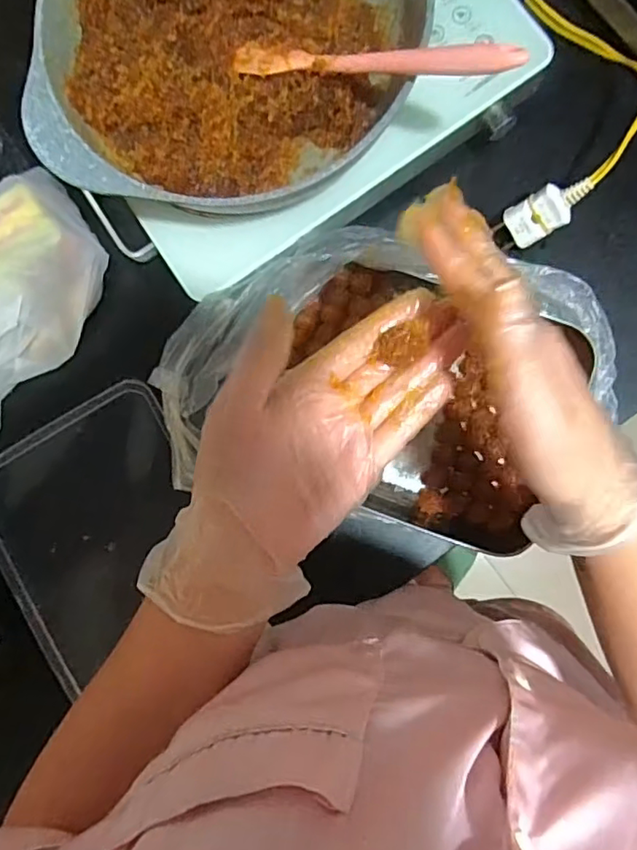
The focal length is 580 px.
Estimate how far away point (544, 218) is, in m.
0.47
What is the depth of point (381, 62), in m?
0.39
